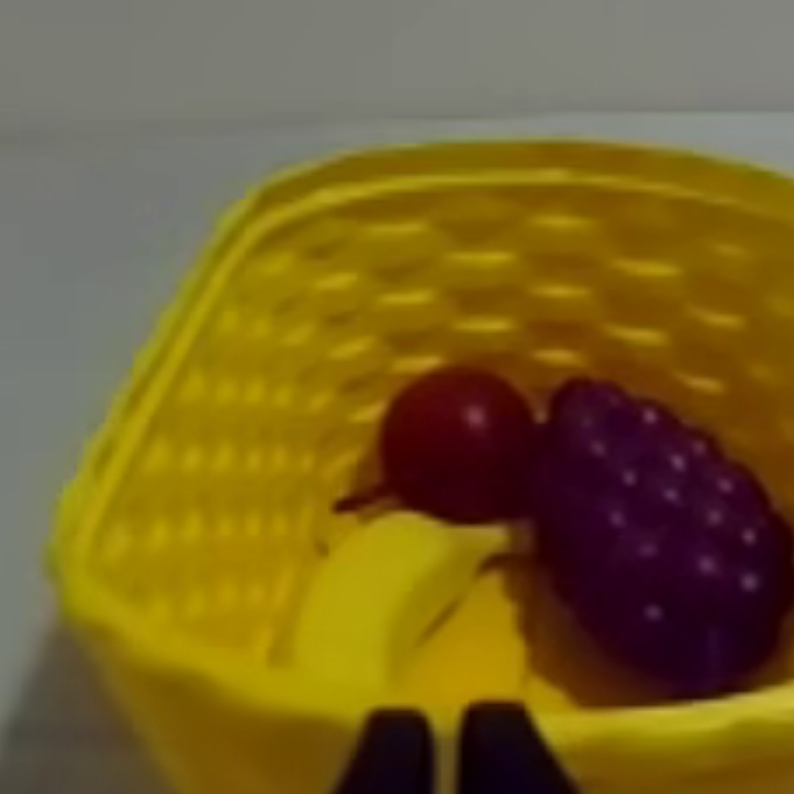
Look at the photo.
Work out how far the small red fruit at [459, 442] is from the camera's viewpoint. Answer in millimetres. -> Around 394 mm.
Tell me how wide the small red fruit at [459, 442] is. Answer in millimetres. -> Around 43 mm.
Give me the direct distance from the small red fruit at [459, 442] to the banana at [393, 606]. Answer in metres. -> Around 0.056 m.
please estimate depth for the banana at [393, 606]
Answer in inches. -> Around 14.4 in.
